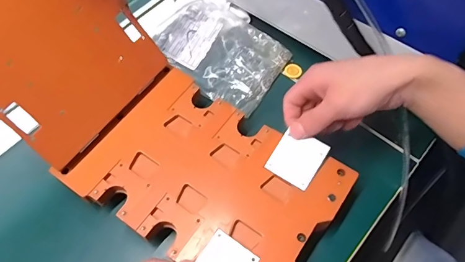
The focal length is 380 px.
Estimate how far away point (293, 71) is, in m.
0.454
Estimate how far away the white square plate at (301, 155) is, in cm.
35.7
